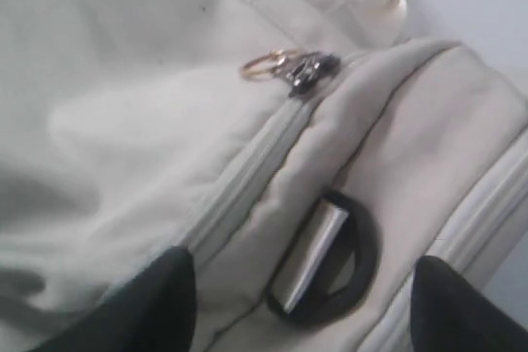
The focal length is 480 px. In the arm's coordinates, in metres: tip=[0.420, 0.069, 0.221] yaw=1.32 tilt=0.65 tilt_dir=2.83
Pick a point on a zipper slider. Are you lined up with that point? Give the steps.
Zipper slider: pixel (299, 67)
Where the gripper would land, going straight down: (299, 302)
Offset right in the image ≈ -0.002 m
Offset up in the image ≈ 0.080 m
Image right, in the arm's axes = (cos(yaw), sin(yaw)) = (cos(1.32), sin(1.32)) = (0.248, 0.969)
Image up, in the arm's axes = (-sin(yaw), cos(yaw)) = (-0.969, 0.248)
Move = offset right · image right + offset up · image up = -0.002 · (0.248, 0.969) + 0.080 · (-0.969, 0.248) = (-0.078, 0.018) m
New position = tip + move = (0.420, 0.069) + (-0.078, 0.018) = (0.342, 0.087) m
Distance to move = √((-0.078)² + 0.018²) = 0.080 m
Lined up (within 0.02 m)? 0.080 ≥ 0.02, so no
